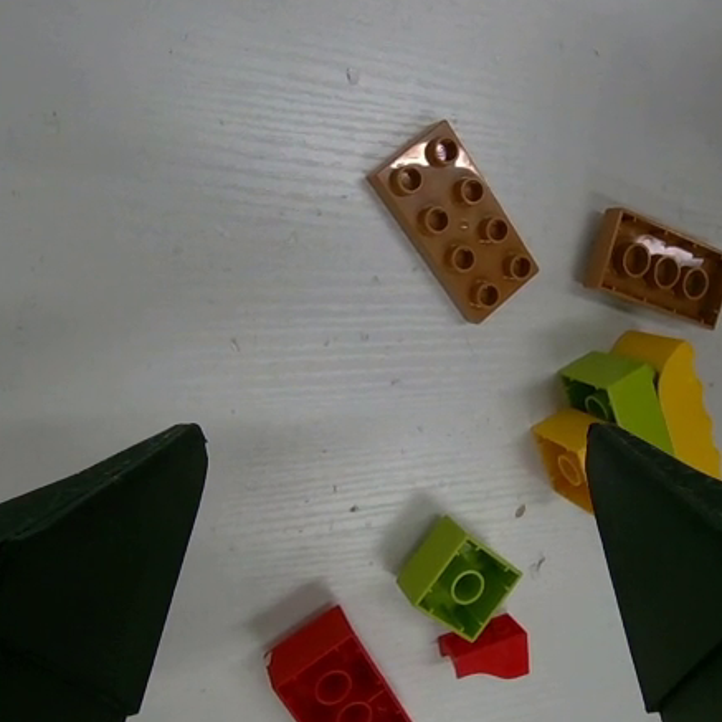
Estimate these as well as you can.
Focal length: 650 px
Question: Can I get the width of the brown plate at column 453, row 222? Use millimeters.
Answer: 33

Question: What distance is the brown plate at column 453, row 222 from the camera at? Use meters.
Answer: 0.219

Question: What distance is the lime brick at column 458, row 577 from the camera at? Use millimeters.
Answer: 230

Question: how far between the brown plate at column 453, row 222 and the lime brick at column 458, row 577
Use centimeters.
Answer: 12.4

